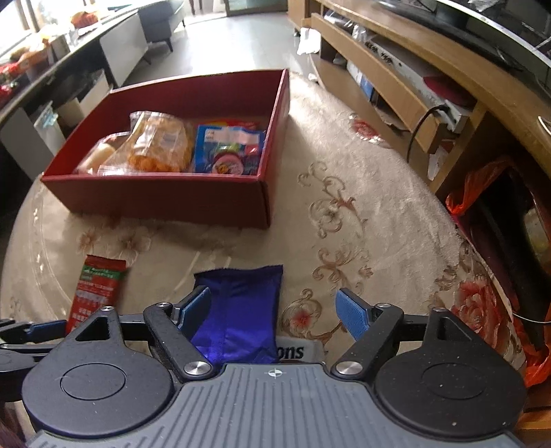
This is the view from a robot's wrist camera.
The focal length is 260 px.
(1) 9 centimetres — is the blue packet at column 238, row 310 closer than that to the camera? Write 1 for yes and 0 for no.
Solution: 0
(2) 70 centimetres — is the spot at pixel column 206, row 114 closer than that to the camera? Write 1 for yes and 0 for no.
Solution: 1
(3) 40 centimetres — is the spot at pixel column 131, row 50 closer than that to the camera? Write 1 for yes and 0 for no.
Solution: 0
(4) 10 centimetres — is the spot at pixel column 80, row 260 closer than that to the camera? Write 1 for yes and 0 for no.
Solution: 0
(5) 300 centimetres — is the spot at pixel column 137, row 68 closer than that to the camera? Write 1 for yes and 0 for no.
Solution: 1
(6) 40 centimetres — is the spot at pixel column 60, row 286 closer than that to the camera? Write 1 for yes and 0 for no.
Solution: 1
